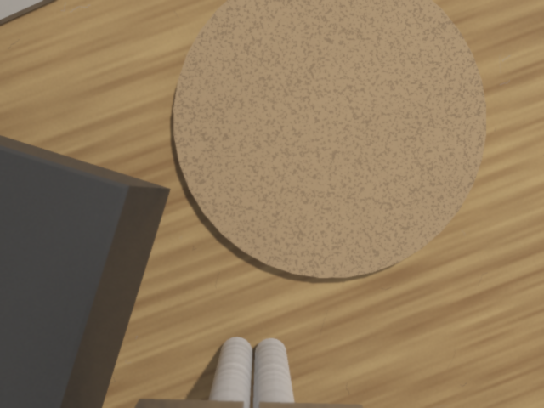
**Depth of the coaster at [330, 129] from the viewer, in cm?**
From where the picture was taken, the coaster at [330, 129] is about 12.7 cm away.

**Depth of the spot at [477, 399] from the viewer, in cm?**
From where the picture was taken, the spot at [477, 399] is about 13.5 cm away.

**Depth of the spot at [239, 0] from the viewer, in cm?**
From where the picture was taken, the spot at [239, 0] is about 12.6 cm away.

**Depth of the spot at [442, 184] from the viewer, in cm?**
From where the picture was taken, the spot at [442, 184] is about 12.9 cm away.

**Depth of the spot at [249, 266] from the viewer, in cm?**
From where the picture was taken, the spot at [249, 266] is about 13.2 cm away.

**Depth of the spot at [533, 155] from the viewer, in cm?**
From where the picture was taken, the spot at [533, 155] is about 13.4 cm away.

